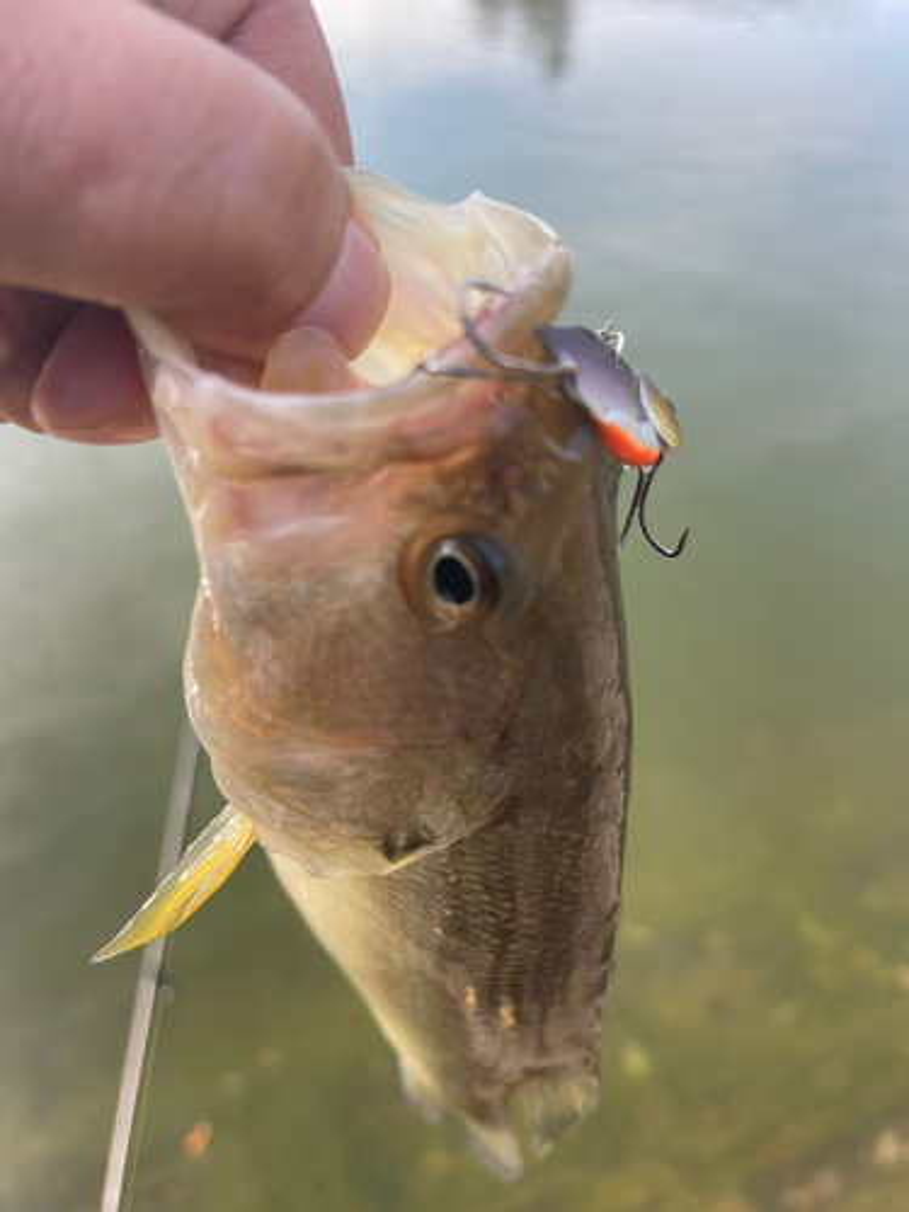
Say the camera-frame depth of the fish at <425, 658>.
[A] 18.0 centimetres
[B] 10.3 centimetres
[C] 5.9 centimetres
[B] 10.3 centimetres

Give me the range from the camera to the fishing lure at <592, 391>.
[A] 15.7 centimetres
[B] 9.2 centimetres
[B] 9.2 centimetres

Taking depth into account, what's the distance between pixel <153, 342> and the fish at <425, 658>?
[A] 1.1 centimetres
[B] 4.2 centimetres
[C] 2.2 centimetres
[B] 4.2 centimetres

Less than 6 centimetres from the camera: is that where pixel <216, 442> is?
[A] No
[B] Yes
[A] No

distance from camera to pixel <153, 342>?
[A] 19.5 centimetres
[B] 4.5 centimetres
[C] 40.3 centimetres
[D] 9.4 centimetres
[D] 9.4 centimetres

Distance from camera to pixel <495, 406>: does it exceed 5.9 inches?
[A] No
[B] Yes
[A] No

